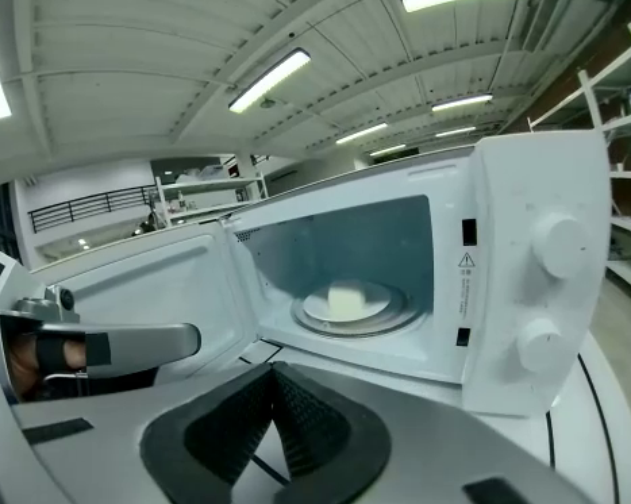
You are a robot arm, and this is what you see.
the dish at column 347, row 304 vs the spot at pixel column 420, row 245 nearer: dish at column 347, row 304
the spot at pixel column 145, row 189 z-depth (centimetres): 275
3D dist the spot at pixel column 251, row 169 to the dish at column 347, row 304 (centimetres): 392
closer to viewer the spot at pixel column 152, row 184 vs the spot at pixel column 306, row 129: spot at pixel column 152, row 184
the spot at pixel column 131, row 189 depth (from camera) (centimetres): 256
